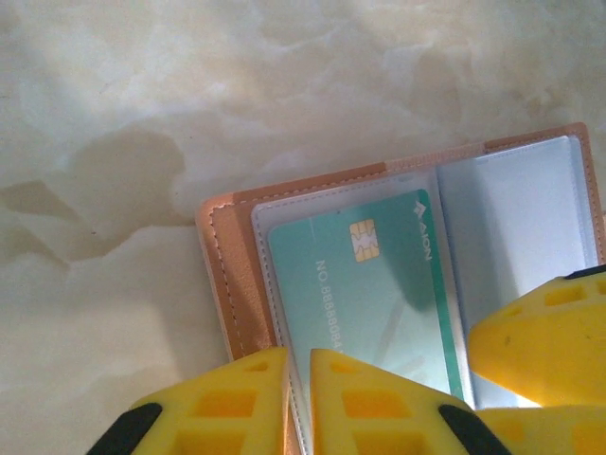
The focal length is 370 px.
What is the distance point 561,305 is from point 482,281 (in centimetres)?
3.3

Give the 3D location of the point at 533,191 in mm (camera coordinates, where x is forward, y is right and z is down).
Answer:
(144, 93, -15)

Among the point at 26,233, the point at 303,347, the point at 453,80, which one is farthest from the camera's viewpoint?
the point at 453,80

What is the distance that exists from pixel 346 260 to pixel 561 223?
103 mm

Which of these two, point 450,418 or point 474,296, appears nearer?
point 450,418

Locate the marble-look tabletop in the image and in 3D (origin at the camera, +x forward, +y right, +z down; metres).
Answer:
[142,114], at (0.091, -0.038, -0.028)

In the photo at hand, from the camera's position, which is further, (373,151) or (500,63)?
(500,63)

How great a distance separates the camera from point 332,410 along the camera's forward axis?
6.2 cm

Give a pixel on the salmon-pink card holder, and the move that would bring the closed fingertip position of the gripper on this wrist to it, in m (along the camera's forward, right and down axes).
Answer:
[232, 256], offset (0.005, -0.018, -0.027)

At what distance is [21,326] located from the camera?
82 millimetres

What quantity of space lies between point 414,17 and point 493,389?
12.9 centimetres

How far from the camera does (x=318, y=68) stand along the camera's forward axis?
0.11 meters

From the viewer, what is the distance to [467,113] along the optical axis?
0.13 m

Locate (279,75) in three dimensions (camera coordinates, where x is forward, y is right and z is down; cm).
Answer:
(10.4, -0.5, -4.4)

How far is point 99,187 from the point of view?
0.287ft

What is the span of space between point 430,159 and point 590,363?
0.07m

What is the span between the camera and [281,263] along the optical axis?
0.10m

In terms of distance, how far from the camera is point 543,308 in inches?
4.08

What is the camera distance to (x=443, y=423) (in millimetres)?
58
